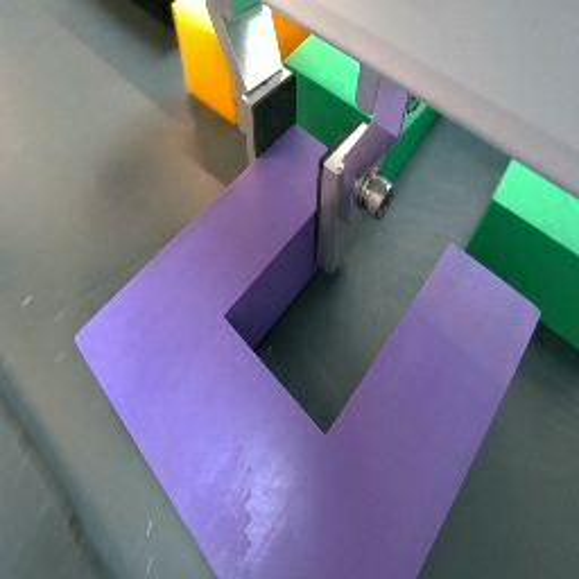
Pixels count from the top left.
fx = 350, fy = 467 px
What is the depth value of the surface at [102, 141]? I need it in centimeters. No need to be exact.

Relative to the camera, the surface at [102, 141] sits at a depth of 19 cm.

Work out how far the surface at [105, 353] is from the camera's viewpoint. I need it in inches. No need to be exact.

The range from the camera to the surface at [105, 353] is 4 in.

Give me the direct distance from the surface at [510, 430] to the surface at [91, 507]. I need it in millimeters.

Straight-line distance, the surface at [510, 430] to the surface at [91, 507]: 146 mm.

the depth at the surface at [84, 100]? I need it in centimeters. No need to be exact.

Along the camera's viewing axis, the surface at [84, 100] is 20 cm out.

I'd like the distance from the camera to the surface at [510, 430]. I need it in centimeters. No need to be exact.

Relative to the camera, the surface at [510, 430] sits at a depth of 12 cm.

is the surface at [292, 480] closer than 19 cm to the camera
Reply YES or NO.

YES

